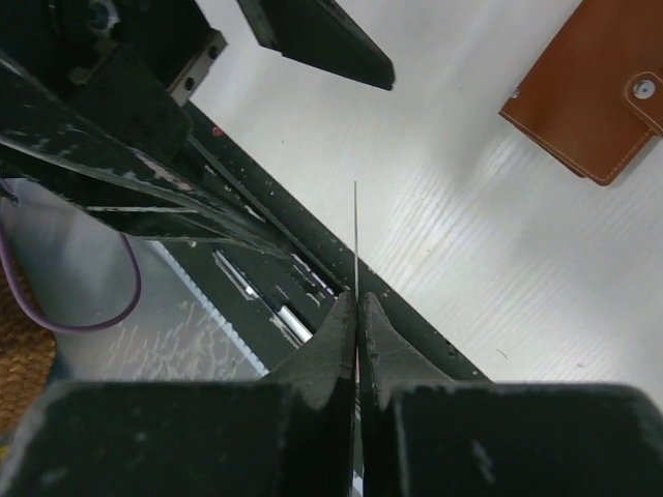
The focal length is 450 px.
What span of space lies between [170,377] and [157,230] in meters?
0.404

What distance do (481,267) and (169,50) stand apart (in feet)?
0.760

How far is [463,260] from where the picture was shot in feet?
1.044

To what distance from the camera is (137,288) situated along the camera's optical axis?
495 millimetres

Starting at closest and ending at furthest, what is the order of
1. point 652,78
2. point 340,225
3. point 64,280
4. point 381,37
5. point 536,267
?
point 652,78
point 536,267
point 381,37
point 340,225
point 64,280

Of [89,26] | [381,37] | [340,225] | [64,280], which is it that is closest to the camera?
[89,26]

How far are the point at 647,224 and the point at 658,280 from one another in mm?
33

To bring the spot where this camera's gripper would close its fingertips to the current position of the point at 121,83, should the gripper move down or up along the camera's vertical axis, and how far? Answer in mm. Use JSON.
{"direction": "up", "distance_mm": 81}

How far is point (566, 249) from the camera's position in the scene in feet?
0.906

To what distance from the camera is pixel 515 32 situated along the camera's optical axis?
11.08 inches

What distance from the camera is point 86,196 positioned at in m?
0.172

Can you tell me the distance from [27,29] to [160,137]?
0.055 m

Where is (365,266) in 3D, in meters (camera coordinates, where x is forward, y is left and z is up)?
(0.376, -0.029, -0.015)

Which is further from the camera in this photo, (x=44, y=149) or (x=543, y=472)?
(x=44, y=149)

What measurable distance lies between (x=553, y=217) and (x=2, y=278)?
0.767 m

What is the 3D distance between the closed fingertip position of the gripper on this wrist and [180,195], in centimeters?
6.8

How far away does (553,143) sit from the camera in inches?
10.36

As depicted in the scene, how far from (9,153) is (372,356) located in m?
0.135

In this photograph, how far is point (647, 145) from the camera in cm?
24.4

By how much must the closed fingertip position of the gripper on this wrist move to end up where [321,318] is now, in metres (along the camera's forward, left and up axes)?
(0.252, 0.017, -0.045)

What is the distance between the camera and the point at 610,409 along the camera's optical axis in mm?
31

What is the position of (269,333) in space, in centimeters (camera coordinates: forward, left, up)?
(43.7, 5.8, -8.3)

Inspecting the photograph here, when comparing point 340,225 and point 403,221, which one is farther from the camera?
point 340,225

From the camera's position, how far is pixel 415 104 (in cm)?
32.8

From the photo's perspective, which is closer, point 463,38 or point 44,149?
point 44,149

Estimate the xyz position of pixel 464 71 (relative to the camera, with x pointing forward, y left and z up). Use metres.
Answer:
(0.304, -0.092, 0.122)

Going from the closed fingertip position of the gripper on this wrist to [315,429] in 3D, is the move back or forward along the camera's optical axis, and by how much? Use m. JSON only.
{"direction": "back", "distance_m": 0.105}
